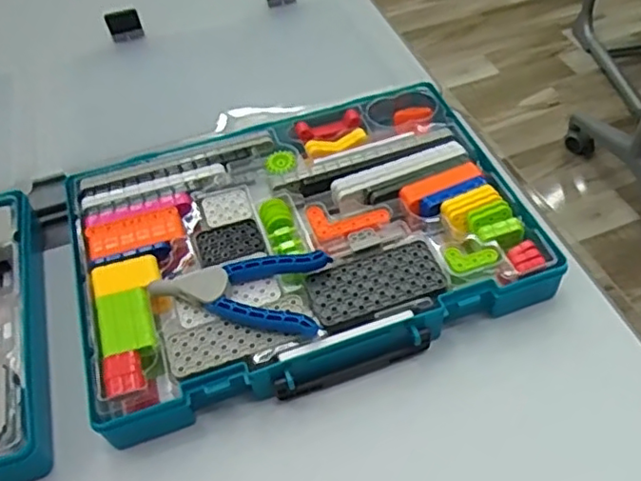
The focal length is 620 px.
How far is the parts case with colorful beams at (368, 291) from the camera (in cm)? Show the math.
Edges: (87, 398), (567, 259)
Physical size across the view ≈ 43.0 cm
Size in pixels = √((567 - 87)² + (398 - 259)²) = 500 px
Distance = focal length · physical size / size in pixels = 620 · 43.0 / 500 = 53.3 cm
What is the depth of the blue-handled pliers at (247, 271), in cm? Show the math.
Edges: (149, 294), (313, 318)
Physical size across the view ≈ 12.6 cm
Size in pixels = √((313 - 149)² + (318 - 294)²) = 166 px
Distance = focal length · physical size / size in pixels = 620 · 12.6 / 166 = 47.1 cm
